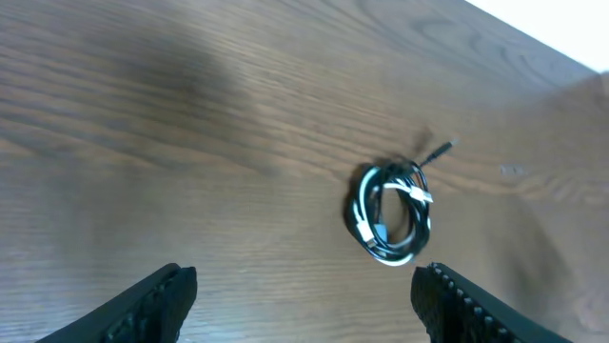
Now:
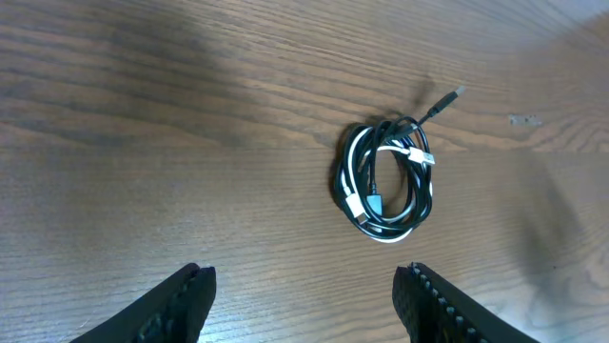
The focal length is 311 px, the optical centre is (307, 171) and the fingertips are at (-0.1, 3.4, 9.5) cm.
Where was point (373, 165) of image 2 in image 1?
[380, 199]
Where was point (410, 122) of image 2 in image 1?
[412, 165]
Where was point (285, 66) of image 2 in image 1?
[311, 114]
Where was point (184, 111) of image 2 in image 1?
[231, 146]
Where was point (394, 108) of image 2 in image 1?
[398, 152]
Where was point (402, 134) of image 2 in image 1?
[405, 175]
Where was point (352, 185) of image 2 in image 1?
[363, 214]
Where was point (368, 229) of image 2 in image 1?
[375, 252]
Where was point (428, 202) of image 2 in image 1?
[426, 234]
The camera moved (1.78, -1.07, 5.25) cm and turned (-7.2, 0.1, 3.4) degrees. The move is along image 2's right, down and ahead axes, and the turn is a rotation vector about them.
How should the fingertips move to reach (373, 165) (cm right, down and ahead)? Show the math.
Same point in image 1: (380, 199)
Lens distortion: small
Corrected for the turn = (380, 199) rotated by (7.2, -0.1, -3.4) degrees = (380, 156)
Parallax in y = 156 - 165 = -9 px, too small to triangulate
Depth by eye ≈ 26.9 cm
Right of the camera = (x - centre x) · depth / focal length = (373 - 307) · 26.9 / 311 = 5.7 cm
Down from the camera = (y - centre y) · depth / focal length = (165 - 171) · 26.9 / 311 = -0.5 cm
Offset = (right, down, depth) - fingertips = (5.7, -0.5, 26.9) - (-0.1, 3.4, 9.5) = (5.8, -3.9, 17.4) cm
Is that point where the fingertips would close? no
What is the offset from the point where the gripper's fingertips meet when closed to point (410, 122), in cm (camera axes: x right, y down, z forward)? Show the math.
Same point in image 1: (412, 165)
Lens distortion: small
Corrected for the turn = (412, 165) rotated by (7.2, -0.1, -3.4) degrees = (411, 119)
Parallax in y = 119 - 122 = -3 px, too small to triangulate
Depth by eye ≈ 29.7 cm
Right of the camera ≈ 10.0 cm
Down from the camera ≈ -4.7 cm
Offset = (right, down, depth) - fingertips = (10.0, -4.7, 29.7) - (-0.1, 3.4, 9.5) = (10.1, -8.1, 20.2) cm
Is that point where the fingertips would close? no
